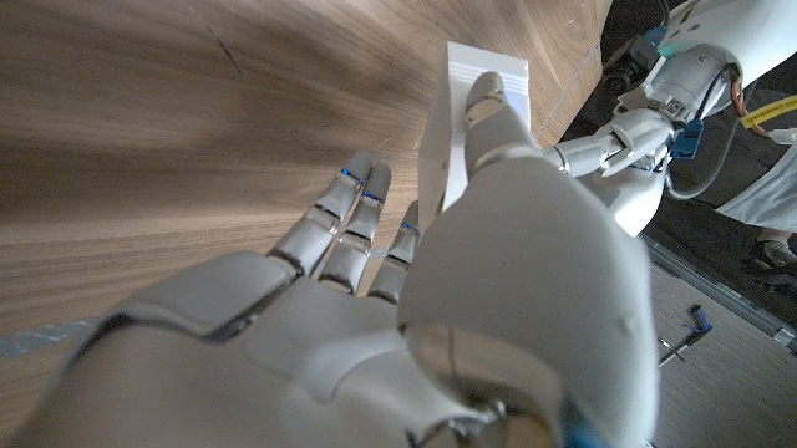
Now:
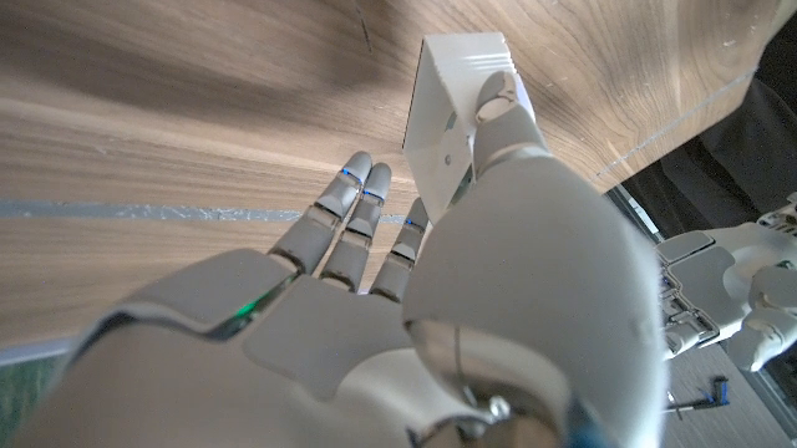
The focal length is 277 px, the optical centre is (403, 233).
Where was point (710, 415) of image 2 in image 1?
[703, 345]
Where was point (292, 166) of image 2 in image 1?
[193, 229]
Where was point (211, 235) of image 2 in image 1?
hidden
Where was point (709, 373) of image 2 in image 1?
[684, 307]
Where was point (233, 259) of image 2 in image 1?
on the gripper
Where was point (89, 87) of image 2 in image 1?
out of view
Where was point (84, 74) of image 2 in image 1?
out of view
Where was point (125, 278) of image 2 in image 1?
out of view
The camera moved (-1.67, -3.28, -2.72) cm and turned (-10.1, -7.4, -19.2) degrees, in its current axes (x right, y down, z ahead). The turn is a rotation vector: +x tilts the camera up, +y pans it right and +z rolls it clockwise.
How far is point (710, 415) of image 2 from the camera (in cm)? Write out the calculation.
Match in image 1: (703, 345)
Lens distortion: small, but non-square pixels can throw off triangulation
Depth by eye ≈ 171.0 cm
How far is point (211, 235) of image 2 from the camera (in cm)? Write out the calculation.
Match in image 1: hidden, so can't triangulate
Depth by eye ≈ 28.5 cm
